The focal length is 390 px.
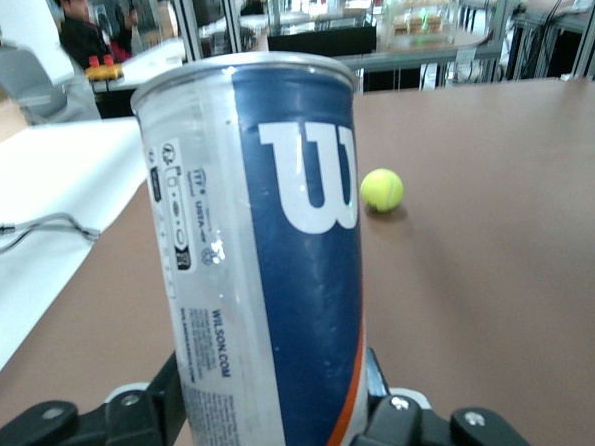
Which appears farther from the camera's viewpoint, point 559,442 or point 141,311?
point 141,311

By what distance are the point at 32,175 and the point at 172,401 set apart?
3.422ft

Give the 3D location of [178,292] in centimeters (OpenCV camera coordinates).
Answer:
(-3.4, 2.0, 11.1)

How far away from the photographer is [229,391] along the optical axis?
106 millimetres

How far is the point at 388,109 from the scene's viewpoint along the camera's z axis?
1.099 m

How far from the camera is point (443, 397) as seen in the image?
0.367m

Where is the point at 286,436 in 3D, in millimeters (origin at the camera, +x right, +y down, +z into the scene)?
(-3, 60, 107)

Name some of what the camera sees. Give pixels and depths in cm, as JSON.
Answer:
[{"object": "white logo", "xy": [293, 185], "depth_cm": 10.4}]

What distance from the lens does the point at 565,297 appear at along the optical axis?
457 millimetres

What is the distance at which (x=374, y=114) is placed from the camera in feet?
3.508

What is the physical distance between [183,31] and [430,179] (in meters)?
0.860

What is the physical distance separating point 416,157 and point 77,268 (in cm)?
66.6

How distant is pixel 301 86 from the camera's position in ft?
0.339

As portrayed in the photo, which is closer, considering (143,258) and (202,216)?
(202,216)

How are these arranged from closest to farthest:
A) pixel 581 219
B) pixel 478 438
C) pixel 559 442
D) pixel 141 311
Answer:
1. pixel 478 438
2. pixel 559 442
3. pixel 141 311
4. pixel 581 219

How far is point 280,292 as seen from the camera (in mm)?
105

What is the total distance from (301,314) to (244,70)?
0.066m

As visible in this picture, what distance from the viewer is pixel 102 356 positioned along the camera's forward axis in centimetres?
45.1
